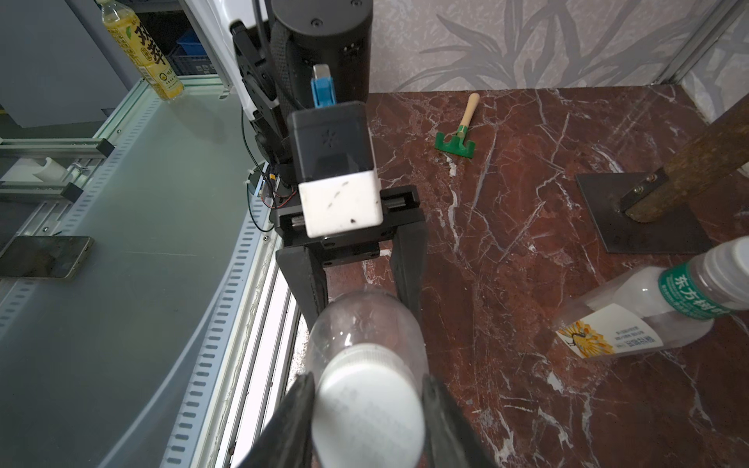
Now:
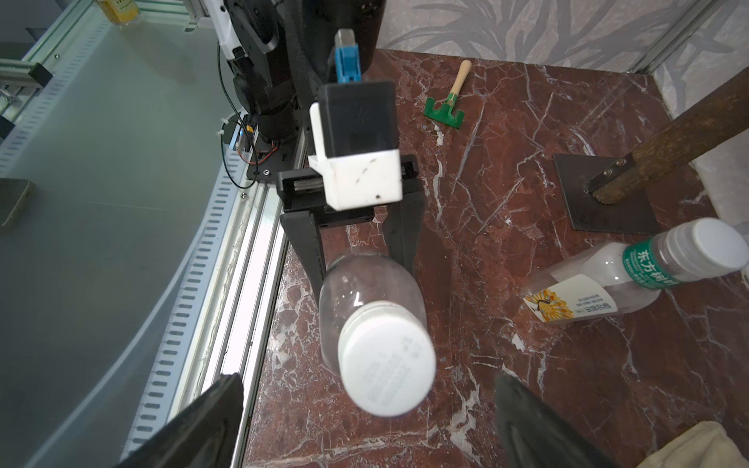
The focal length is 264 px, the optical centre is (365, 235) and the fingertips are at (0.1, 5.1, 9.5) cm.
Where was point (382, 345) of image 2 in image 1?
[359, 395]
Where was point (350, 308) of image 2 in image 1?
[336, 350]
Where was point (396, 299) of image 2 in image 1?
[385, 340]
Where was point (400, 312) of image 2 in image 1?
[383, 355]
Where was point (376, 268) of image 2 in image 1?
[368, 305]
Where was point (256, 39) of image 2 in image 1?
[264, 99]
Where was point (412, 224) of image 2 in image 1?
[413, 256]
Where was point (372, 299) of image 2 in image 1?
[359, 341]
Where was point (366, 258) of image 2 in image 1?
[362, 295]
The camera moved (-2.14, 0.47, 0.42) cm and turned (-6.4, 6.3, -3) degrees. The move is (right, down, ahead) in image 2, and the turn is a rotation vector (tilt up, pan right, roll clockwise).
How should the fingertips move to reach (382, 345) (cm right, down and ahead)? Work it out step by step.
In image 1: (359, 395)
Lens distortion: small
Corrected for the turn = (359, 395) rotated by (6.4, -6.3, 3) degrees = (324, 357)
Disparity in x = 324 - 382 = -58 px
Pixels from centre = 324 - 365 = -41 px
Depth = (focal length * move right - pixels from centre * move ahead) / disparity = (264 * (-2.14) - (-41) * 0.42) / (-58) = (-564.96 - (-17.22)) / (-58) = -547.74 / (-58) = 9.4 cm
Right of the camera ≈ 0.6 cm
Down from the camera ≈ 3.7 cm
Offset = (right, down, depth) - fingertips = (0.6, 3.7, 9.4) - (0.1, 5.1, 9.5) = (0.5, -1.4, -0.1) cm
Would the fingertips close on that exact spot? maybe
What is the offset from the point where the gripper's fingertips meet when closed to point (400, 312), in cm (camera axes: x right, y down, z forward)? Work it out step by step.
In image 1: (383, 355)
Lens distortion: small
Corrected for the turn = (383, 355) rotated by (6.4, -6.3, 3) degrees = (348, 321)
Disparity in x = 348 - 400 = -52 px
Pixels from centre = 348 - 365 = -17 px
Depth = (focal length * move right - pixels from centre * move ahead) / disparity = (264 * (-2.14) - (-17) * 0.42) / (-52) = (-564.96 - (-7.14)) / (-52) = -557.82 / (-52) = 10.7 cm
Right of the camera ≈ 1.4 cm
Down from the camera ≈ 2.9 cm
Offset = (right, down, depth) - fingertips = (1.4, 2.9, 10.7) - (0.1, 5.1, 9.5) = (1.3, -2.2, 1.2) cm
Would the fingertips close on that exact spot? no
